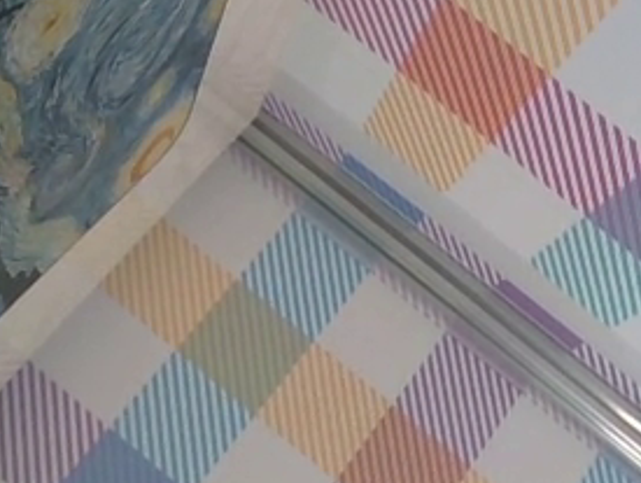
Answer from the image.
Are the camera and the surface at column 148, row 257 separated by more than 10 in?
Yes.
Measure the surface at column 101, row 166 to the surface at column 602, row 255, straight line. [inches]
22.5 in.
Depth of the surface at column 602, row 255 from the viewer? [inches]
28.9 in.
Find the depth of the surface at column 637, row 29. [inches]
22.6 in.
